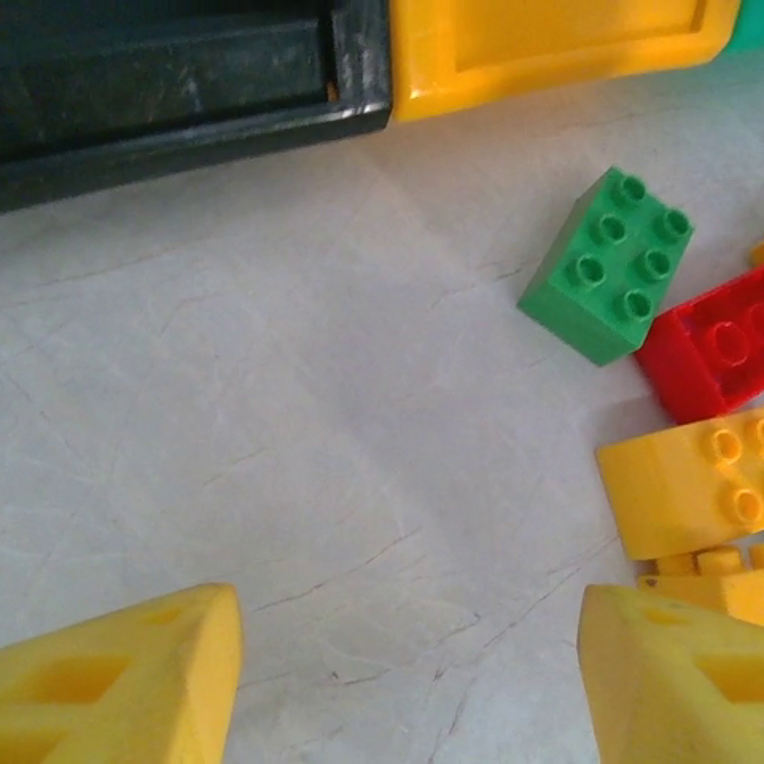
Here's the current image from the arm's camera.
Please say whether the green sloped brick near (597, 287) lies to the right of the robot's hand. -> yes
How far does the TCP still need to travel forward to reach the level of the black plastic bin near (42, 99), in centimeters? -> 6.2 cm.
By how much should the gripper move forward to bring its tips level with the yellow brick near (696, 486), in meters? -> 0.065 m forward.
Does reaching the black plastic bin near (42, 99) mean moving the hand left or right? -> Should be left.
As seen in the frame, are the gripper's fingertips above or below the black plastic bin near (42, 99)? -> The gripper's fingertips appear below the black plastic bin near (42, 99) in the frame.
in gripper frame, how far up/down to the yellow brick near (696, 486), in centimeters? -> Move the gripper 2.2 cm down.
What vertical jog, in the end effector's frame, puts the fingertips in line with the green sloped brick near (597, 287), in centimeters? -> It's 2.2 cm up.
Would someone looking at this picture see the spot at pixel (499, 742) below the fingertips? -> Yes.
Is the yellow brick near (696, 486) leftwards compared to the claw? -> no
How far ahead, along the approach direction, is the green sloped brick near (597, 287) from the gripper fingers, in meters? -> I'd say 0.096 m.
